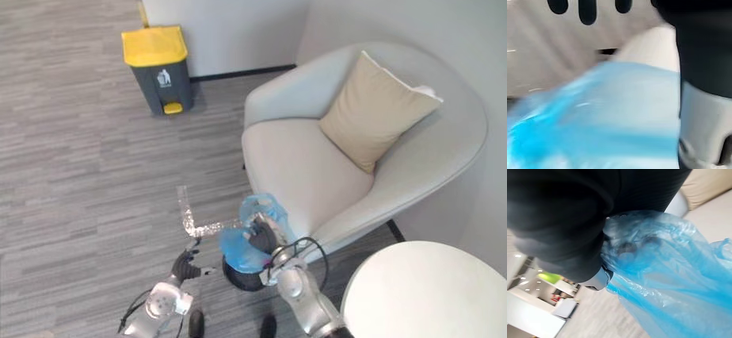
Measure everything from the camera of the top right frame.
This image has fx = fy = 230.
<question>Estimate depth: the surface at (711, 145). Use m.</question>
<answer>I'd estimate 0.076 m.</answer>
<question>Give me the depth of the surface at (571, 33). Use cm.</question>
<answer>That's 94.5 cm.</answer>
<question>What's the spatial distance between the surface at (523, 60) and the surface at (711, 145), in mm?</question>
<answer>752 mm</answer>
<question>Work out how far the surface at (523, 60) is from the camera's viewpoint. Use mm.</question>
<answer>Approximately 734 mm.</answer>
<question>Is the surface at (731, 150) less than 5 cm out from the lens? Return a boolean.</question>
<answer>false</answer>
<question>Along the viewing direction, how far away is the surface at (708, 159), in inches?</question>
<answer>Approximately 3.2 in.</answer>
